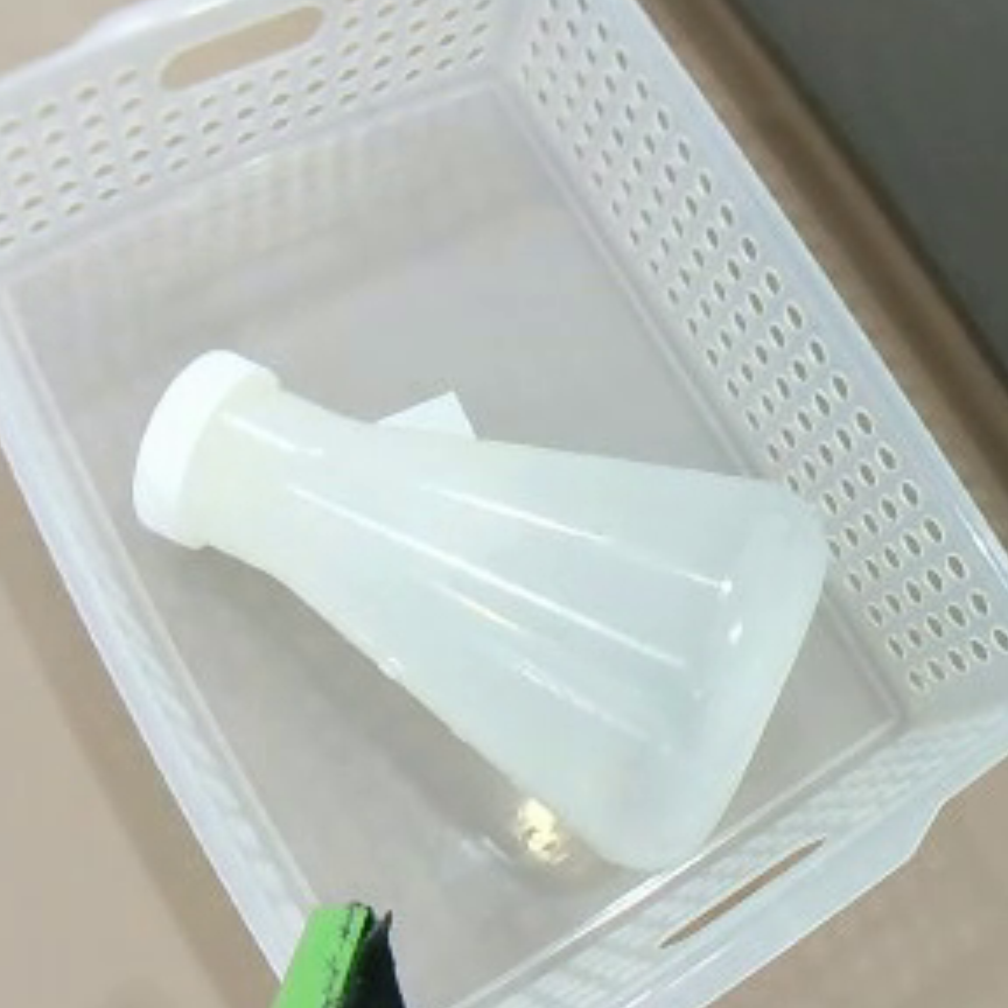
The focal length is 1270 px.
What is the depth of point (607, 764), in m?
0.287
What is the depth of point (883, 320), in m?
0.435
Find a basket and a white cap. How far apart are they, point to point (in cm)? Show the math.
Basket: at (470, 194), depth ≈ 39.9 cm
White cap: at (208, 386), depth ≈ 30.5 cm
Offset across the image ≈ 9.1 cm
Depth offset = 39.9 - 30.5 = 9.4 cm
Straight-line distance = sqrt(offset across the image^2 + depth offset^2) = sqrt(9.1^2 + 9.4^2) = 13.1 cm
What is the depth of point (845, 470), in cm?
36.4
